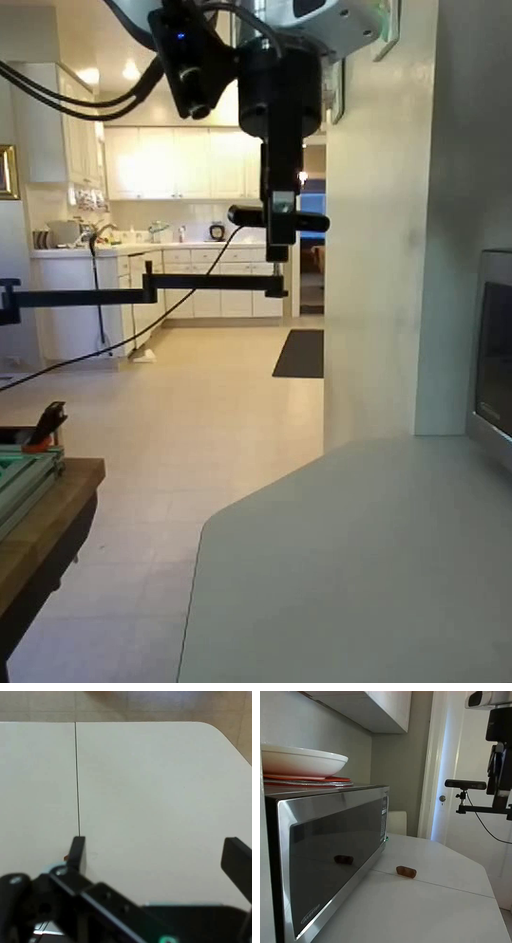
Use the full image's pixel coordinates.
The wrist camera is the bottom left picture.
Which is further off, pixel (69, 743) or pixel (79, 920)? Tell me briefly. Between pixel (69, 743) and pixel (79, 920), the more distant from the lens is pixel (69, 743).
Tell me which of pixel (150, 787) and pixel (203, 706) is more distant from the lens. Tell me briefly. Depth comparison of pixel (150, 787) and pixel (203, 706): the farther is pixel (203, 706).
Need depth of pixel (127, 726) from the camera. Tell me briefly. The distance from the camera to pixel (127, 726) is 43 centimeters.
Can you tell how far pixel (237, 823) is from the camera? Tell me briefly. From the viewpoint of this photo, pixel (237, 823) is 46 centimeters away.
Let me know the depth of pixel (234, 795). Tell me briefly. The distance between the lens and pixel (234, 795) is 45 centimeters.
